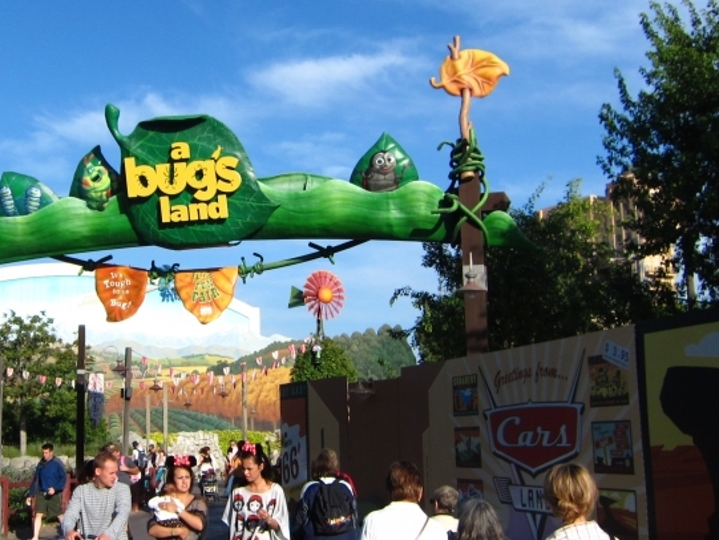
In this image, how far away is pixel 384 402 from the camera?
1348cm

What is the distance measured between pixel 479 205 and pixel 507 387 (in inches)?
252

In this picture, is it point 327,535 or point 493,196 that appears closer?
point 327,535

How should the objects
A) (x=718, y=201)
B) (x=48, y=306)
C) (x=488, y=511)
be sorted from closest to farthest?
(x=488, y=511)
(x=718, y=201)
(x=48, y=306)

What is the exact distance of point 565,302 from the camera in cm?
1929

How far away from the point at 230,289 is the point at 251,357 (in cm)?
1658

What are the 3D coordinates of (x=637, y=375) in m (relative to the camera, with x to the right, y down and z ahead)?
(2.08, 0.79, 8.50)

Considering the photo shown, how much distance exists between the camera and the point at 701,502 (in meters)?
7.73

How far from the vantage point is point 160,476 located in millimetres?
25470

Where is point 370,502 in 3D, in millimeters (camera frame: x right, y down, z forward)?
(122, 2942, 14030)

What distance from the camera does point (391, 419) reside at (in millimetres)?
13294

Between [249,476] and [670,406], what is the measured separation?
3.19 metres

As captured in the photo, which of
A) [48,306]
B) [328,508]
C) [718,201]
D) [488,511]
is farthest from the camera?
[48,306]

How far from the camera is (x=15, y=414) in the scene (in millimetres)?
44200

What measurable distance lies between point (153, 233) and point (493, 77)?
19.4ft

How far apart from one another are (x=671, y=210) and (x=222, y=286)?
23.2 ft

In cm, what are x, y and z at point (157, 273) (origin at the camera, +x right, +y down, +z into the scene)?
(-339, 6, 1812)

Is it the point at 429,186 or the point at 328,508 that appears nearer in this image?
the point at 328,508

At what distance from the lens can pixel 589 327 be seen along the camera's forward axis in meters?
19.4

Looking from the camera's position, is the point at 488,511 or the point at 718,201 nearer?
the point at 488,511

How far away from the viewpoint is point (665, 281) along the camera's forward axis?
18.8m

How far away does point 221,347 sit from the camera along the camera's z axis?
37948 millimetres

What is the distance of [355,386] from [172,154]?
17.6 feet
